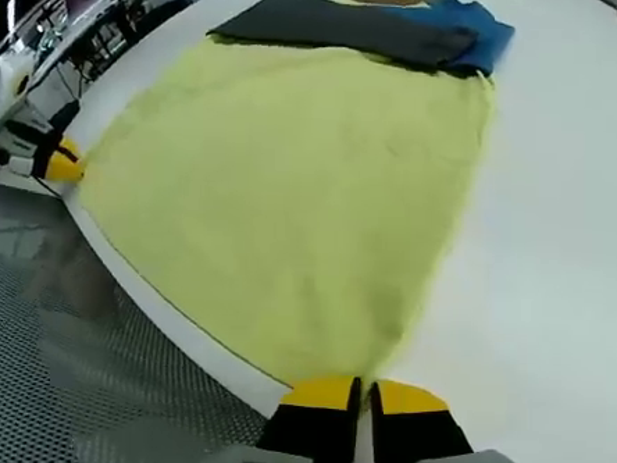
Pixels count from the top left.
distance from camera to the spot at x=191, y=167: 8 inches
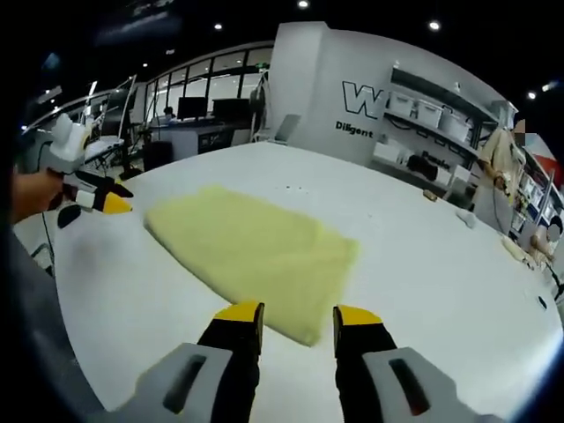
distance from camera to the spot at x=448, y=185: 60 inches
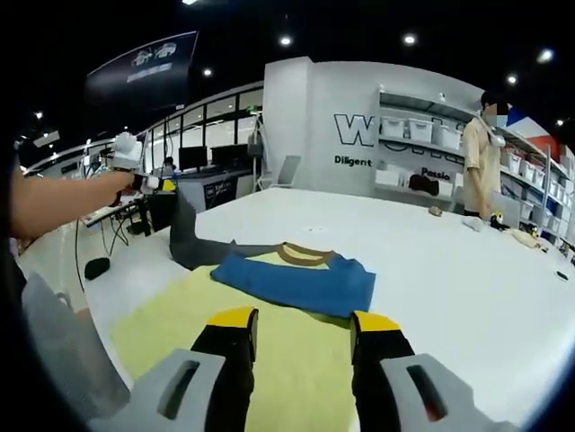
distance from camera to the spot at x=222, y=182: 89 inches
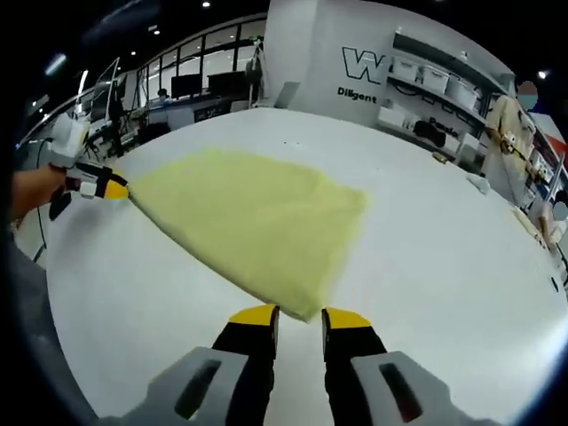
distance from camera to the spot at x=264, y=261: 7 inches
